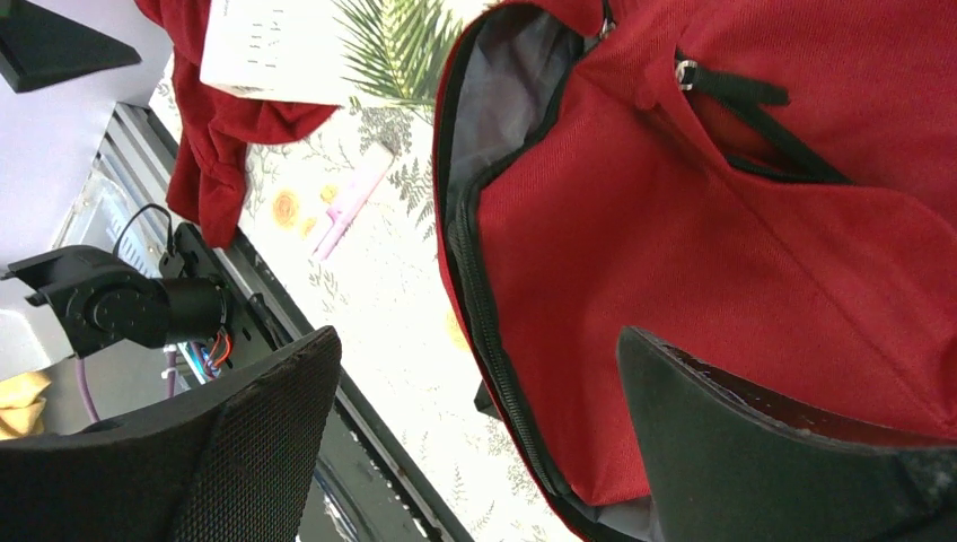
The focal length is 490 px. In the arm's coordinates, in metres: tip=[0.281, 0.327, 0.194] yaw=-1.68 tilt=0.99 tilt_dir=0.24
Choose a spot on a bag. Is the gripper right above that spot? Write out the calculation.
Bag: pixel (695, 164)
Going straight down, the gripper lands at: (616, 311)
Error right in the picture: about 0.053 m
Error up in the picture: about 0.074 m
Picture right, in the arm's axes = (cos(yaw), sin(yaw)) = (cos(-1.68), sin(-1.68)) = (-0.109, -0.994)
Picture up, in the arm's axes = (-sin(yaw), cos(yaw)) = (0.994, -0.109)
Move = error right * picture right + error up * picture up = 0.053 * (-0.109, -0.994) + 0.074 * (0.994, -0.109) = (0.068, -0.061) m
New position = tip + move = (0.281, 0.327) + (0.068, -0.061) = (0.349, 0.266) m
Length of the move = sqrt(0.068^2 + (-0.061)^2) = 0.091 m
Lined up (within 0.02 m)? 0.091 >= 0.02, so no
